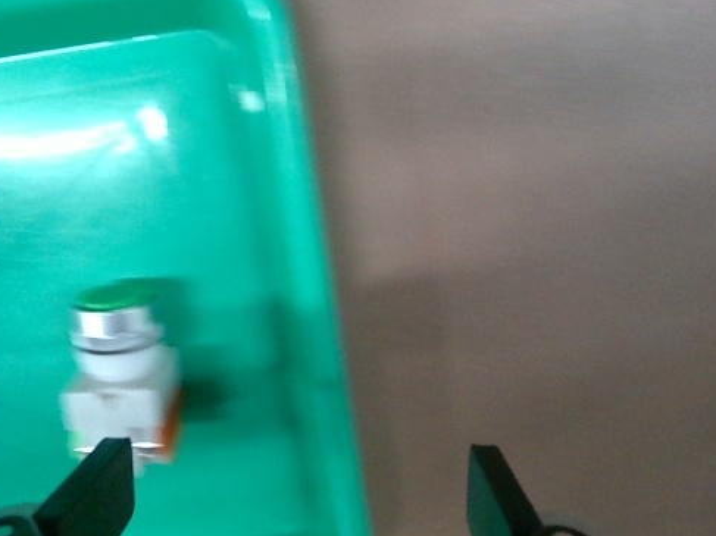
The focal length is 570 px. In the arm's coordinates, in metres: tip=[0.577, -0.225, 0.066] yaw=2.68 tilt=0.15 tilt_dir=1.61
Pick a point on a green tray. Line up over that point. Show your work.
Green tray: pixel (83, 124)
Going straight down, the gripper lands at: (299, 393)
Offset right in the image ≈ -0.073 m
Offset up in the image ≈ 0.102 m
Image right, in the arm's axes = (cos(yaw), sin(yaw)) = (cos(2.68), sin(2.68)) = (-0.895, 0.445)
Image up, in the arm's axes = (-sin(yaw), cos(yaw)) = (-0.445, -0.895)
Move = offset right × image right + offset up × image up = -0.073 × (-0.895, 0.445) + 0.102 × (-0.445, -0.895) = (0.020, -0.124) m
Goal = tip + move = (0.577, -0.225) + (0.020, -0.124) = (0.597, -0.349) m
Distance to move = √(0.020² + (-0.124)²) = 0.126 m
Lined up already (within 0.02 m)? 0.126 ≥ 0.02, so no
